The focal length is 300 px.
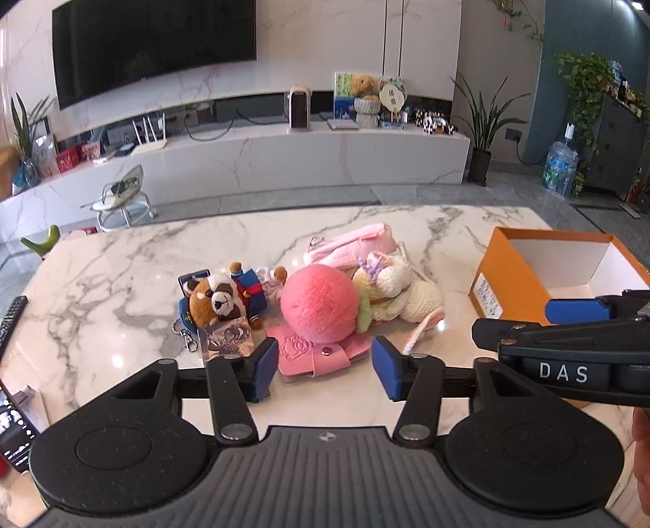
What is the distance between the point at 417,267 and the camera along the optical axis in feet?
1.461

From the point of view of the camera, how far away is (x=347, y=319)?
285 millimetres

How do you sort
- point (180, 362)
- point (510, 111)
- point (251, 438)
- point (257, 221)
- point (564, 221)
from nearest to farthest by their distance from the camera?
point (251, 438) → point (180, 362) → point (257, 221) → point (564, 221) → point (510, 111)

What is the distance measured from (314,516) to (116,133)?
6.472 feet

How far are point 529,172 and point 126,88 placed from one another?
289.1 cm

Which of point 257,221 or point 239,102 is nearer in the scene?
point 257,221

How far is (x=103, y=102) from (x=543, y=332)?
2.009 metres

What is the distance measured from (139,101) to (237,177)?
778 mm

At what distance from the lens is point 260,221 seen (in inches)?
21.10

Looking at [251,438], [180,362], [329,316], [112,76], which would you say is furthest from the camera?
[112,76]

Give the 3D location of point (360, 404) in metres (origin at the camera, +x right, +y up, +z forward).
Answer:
(0.034, -0.132, 0.279)

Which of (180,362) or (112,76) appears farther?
(112,76)

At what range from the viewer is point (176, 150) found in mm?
1288

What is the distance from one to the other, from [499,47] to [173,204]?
2.268 meters

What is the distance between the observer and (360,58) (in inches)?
53.87

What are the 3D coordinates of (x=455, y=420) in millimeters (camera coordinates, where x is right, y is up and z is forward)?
(130, -151, 259)

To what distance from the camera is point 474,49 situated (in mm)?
1360

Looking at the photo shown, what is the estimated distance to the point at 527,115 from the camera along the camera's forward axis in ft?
5.532

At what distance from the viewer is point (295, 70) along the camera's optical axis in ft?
4.482

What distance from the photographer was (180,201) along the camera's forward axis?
4.788 ft

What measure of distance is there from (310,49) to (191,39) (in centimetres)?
63.3

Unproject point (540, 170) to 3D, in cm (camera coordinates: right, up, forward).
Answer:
(179.8, 84.4, 197.8)

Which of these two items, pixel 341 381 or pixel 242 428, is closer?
pixel 242 428
